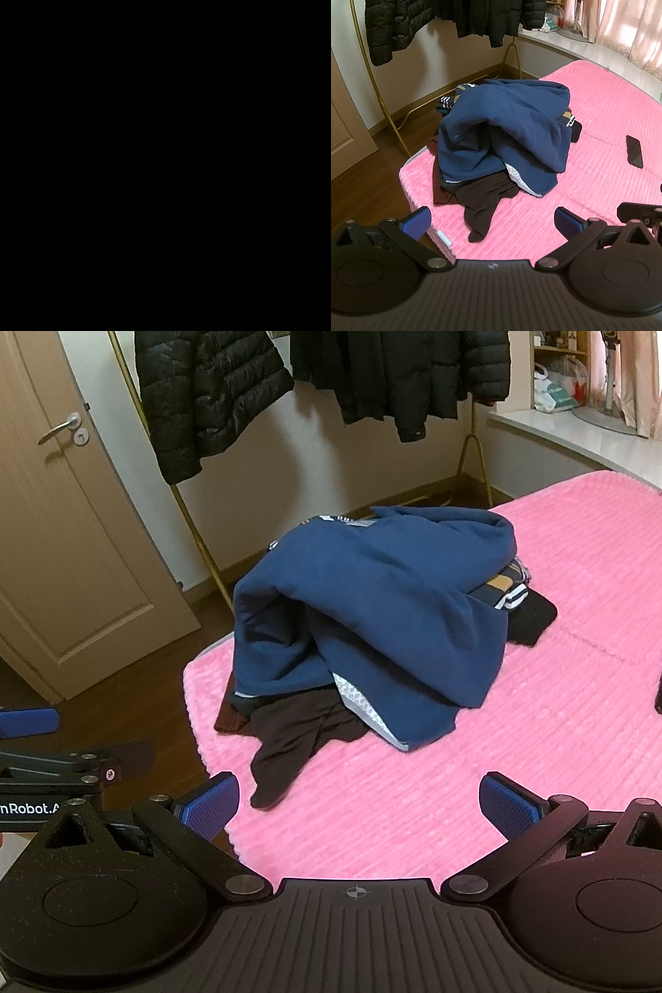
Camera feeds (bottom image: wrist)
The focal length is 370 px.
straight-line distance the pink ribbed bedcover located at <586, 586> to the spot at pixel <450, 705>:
39.9 cm
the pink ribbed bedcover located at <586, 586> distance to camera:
60.5 cm
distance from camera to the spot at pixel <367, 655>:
49.4 cm
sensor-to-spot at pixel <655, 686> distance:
44.8 cm
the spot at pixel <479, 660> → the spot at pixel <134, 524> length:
131.3 cm
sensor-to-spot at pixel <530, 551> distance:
69.6 cm
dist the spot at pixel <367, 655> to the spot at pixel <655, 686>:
48.6 cm
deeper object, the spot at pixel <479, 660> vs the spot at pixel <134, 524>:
The spot at pixel <134, 524>
